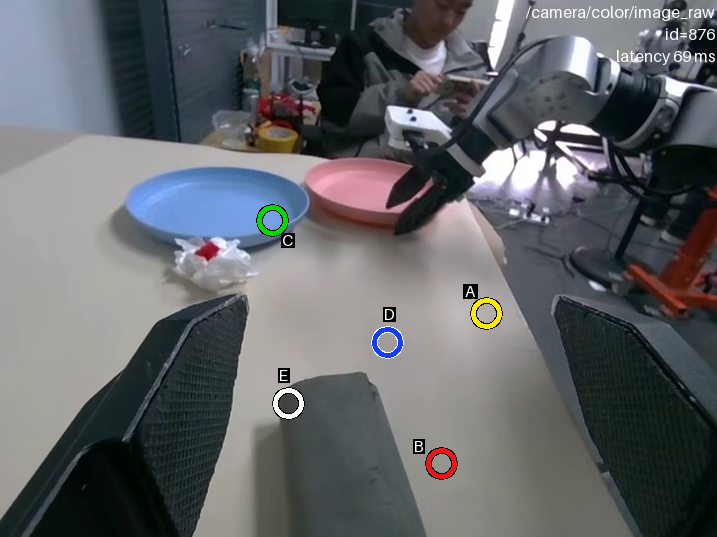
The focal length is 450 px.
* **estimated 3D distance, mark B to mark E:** 0.095 m
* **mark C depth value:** 0.494 m
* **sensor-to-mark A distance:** 0.388 m
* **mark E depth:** 0.242 m
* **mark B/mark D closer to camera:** mark B
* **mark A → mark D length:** 0.102 m
